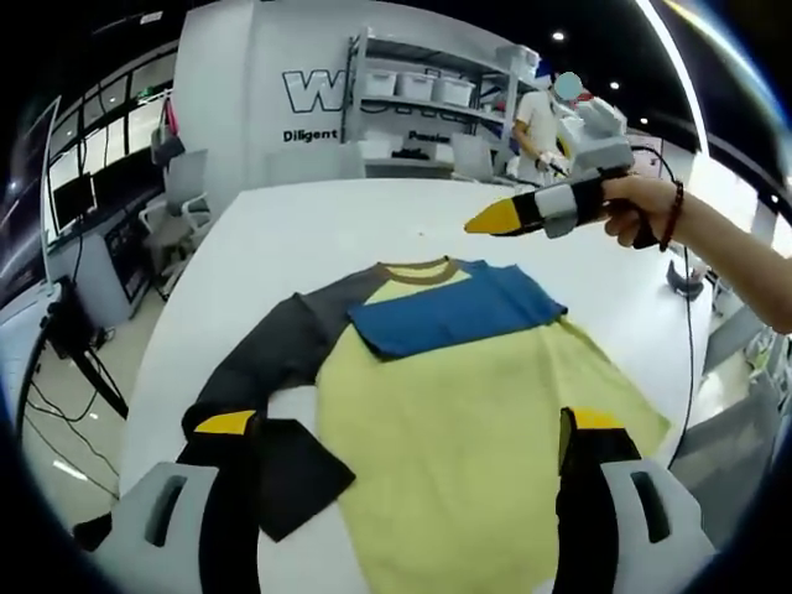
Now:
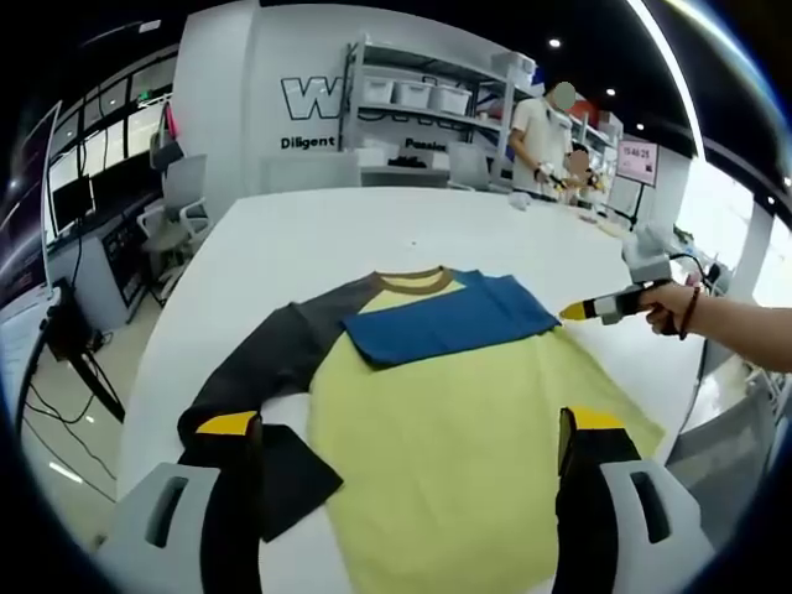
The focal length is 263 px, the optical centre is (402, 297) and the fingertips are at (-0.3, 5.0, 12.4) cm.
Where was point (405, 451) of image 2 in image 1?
[416, 444]
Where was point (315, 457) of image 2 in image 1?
[325, 452]
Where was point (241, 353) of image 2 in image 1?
[247, 345]
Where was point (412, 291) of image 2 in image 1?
[418, 281]
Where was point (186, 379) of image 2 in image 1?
[190, 373]
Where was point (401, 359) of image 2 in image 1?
[408, 350]
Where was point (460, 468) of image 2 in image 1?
[471, 461]
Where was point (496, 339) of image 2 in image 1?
[503, 329]
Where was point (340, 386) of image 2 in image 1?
[348, 379]
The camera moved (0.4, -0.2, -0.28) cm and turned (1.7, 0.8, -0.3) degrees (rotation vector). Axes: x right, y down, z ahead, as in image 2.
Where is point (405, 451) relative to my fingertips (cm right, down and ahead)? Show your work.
In image 1: (416, 444)
Lens distortion: too large to triangulate
Estimated depth ≈ 18.9 cm
Right of the camera ≈ 0.2 cm
Down from the camera ≈ 12.6 cm
Offset = (right, down, depth) - fingertips = (0.2, 12.6, 18.9) - (-0.3, 5.0, 12.4) = (0.5, 7.6, 6.5) cm
If I closed now, would that point be between the fingertips? no
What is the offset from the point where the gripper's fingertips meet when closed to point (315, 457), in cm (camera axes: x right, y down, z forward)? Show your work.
In image 1: (325, 452)
Lens distortion: too large to triangulate
Estimated depth ≈ 17.1 cm
Right of the camera ≈ -6.8 cm
Down from the camera ≈ 12.7 cm
Offset = (right, down, depth) - fingertips = (-6.8, 12.7, 17.1) - (-0.3, 5.0, 12.4) = (-6.5, 7.7, 4.7) cm
If I closed now, would that point be between the fingertips? no
